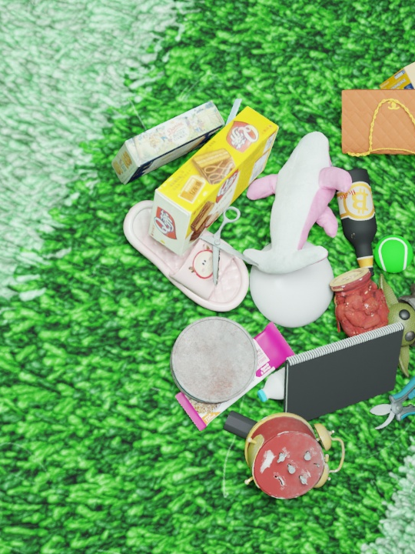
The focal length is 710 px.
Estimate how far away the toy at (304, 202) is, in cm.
113.6
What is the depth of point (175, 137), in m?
1.026
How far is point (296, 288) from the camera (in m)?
1.134
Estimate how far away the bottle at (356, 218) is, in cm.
119.7
